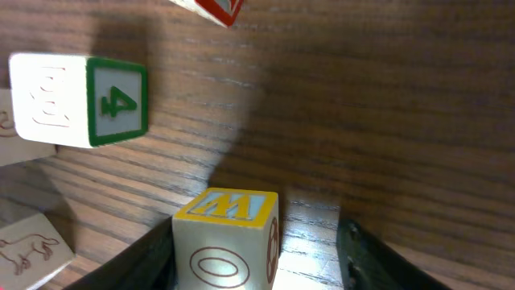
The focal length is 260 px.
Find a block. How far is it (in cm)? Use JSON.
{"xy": [79, 93], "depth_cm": 8.3}
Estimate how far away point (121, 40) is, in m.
0.109
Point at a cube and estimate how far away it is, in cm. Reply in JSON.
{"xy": [226, 224], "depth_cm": 7.6}
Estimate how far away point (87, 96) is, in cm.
8.4
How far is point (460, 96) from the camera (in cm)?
8.2
